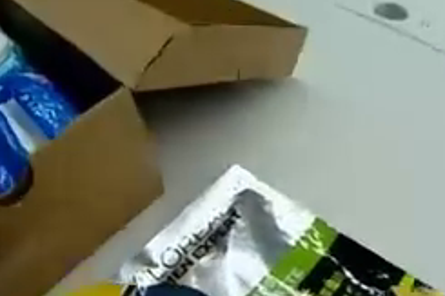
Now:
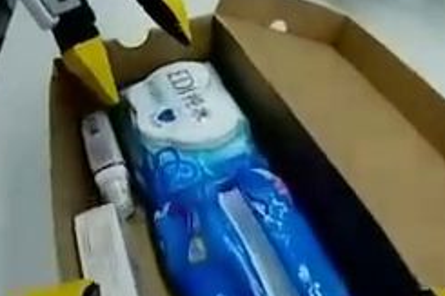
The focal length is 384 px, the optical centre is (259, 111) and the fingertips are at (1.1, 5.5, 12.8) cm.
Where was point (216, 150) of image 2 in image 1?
out of view
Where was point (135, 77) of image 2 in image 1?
out of view
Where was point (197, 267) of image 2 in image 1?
out of view
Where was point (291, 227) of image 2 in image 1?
[49, 102]
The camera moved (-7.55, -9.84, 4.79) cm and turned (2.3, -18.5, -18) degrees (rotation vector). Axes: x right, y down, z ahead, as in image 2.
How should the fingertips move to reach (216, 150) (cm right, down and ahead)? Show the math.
In image 1: out of view, so can't triangulate
Estimated depth ~ 26.2 cm
Right of the camera = (x - centre x) * depth / focal length = (216 - 259) * 26.2 / 384 = -2.9 cm
Down from the camera = (y - centre y) * depth / focal length = (150 - 111) * 26.2 / 384 = 2.7 cm
From the fingertips = (right, down, depth) - fingertips = (-2.9, 2.7, 26.2) - (1.1, 5.5, 12.8) = (-4.0, -2.8, 13.4) cm
Between the fingers? no
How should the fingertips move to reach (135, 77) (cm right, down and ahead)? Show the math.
In image 1: out of view, so can't triangulate
Estimated depth ~ 34.0 cm
Right of the camera ~ -11.4 cm
Down from the camera ~ -3.2 cm
From the fingertips = (right, down, depth) - fingertips = (-11.4, -3.2, 34.0) - (1.1, 5.5, 12.8) = (-12.5, -8.7, 21.2) cm
Between the fingers? no
